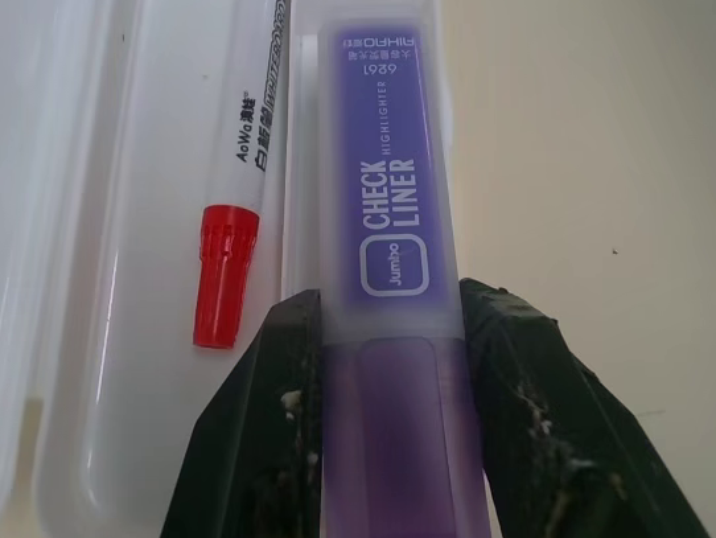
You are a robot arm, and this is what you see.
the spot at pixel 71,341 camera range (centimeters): 12
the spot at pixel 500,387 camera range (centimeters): 7
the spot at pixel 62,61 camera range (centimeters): 13
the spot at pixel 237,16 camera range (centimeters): 14
